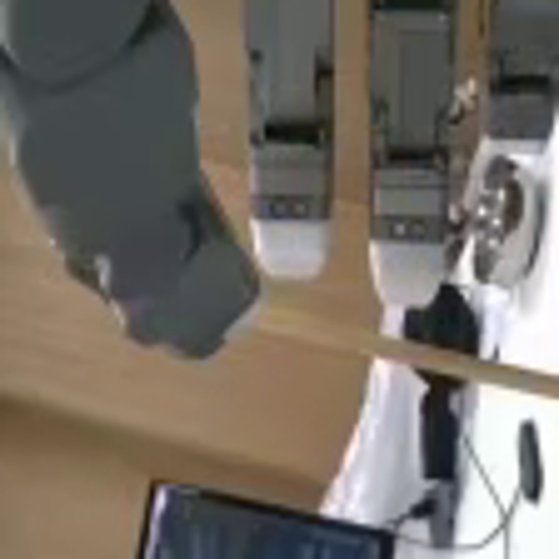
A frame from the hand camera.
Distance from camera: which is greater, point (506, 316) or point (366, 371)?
point (366, 371)
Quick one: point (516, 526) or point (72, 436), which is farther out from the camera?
point (72, 436)
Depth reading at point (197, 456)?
265 centimetres
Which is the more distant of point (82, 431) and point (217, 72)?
point (217, 72)
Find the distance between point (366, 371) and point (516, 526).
198 centimetres
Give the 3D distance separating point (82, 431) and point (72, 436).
4 centimetres
